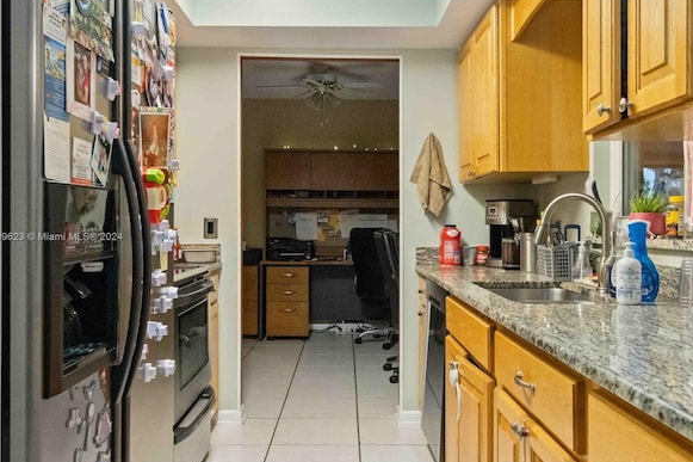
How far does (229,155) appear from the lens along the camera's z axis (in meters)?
3.00

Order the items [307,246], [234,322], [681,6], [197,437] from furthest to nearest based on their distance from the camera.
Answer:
[307,246] > [234,322] > [197,437] > [681,6]

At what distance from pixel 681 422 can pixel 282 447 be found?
2288 millimetres

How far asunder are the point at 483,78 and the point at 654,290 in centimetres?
146

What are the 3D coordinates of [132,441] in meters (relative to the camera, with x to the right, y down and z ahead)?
(-0.64, 0.63, 1.51)

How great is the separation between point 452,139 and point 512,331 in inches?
78.1

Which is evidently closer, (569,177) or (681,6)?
(681,6)

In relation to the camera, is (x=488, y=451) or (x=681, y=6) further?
(x=488, y=451)

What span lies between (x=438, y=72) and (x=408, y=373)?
1.81 meters

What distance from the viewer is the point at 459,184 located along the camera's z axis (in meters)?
3.07

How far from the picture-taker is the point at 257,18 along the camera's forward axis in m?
2.73

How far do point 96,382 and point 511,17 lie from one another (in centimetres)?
225

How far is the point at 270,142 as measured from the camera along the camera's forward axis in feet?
19.1

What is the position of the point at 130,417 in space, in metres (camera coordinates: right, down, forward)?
(-0.63, 0.54, 1.47)

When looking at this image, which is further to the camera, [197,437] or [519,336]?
[197,437]

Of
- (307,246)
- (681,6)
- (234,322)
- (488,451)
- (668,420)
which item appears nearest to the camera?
(668,420)

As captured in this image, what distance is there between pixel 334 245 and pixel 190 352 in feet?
12.3

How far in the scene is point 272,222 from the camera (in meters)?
5.82

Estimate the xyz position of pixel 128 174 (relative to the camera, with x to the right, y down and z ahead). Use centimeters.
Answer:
(-53, -14, 123)

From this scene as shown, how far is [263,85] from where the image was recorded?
205 inches

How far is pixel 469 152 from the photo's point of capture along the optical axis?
281cm

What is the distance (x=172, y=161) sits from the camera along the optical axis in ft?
6.14

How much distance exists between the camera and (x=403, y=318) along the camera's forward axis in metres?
3.04
